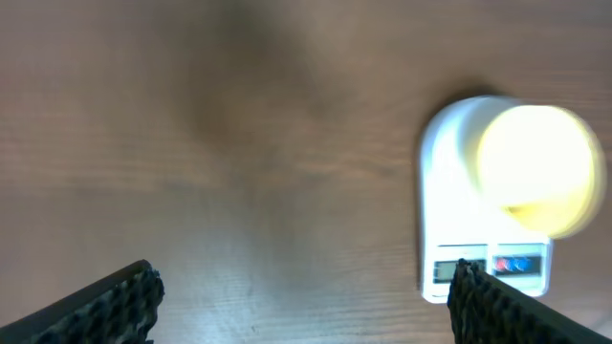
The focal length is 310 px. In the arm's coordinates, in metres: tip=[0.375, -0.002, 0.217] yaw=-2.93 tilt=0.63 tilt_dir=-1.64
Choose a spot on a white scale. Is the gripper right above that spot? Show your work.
White scale: pixel (470, 232)
Spot straight below the gripper: (262, 236)
Error right in the image ≈ 0.224 m
Error up in the image ≈ 0.004 m
Image right, in the arm's axes = (cos(yaw), sin(yaw)) = (cos(-2.93), sin(-2.93)) = (-0.978, -0.210)
Image up, in the arm's axes = (-sin(yaw), cos(yaw)) = (0.210, -0.978)
Move = error right × image right + error up × image up = 0.224 × (-0.978, -0.210) + 0.004 × (0.210, -0.978) = (-0.218, -0.051) m
Target = tip + move = (0.375, -0.002) + (-0.218, -0.051) = (0.157, -0.053) m
Distance to move = √((-0.218)² + (-0.051)²) = 0.224 m
Lined up (within 0.02 m)? 0.224 ≥ 0.02, so no
